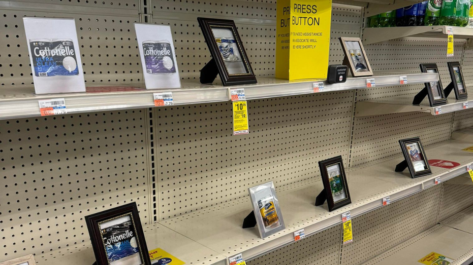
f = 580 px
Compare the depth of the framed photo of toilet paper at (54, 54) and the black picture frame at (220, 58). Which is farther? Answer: The black picture frame is the more distant one.
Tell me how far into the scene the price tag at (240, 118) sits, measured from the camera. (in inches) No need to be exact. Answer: The price tag at (240, 118) sits about 67 in away.
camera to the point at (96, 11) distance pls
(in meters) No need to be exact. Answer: The camera is 1.70 m from the point at (96, 11).
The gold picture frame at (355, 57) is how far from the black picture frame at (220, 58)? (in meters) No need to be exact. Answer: Around 0.71 m.
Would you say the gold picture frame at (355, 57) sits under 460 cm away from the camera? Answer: Yes.
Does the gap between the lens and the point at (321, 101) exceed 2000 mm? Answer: Yes.
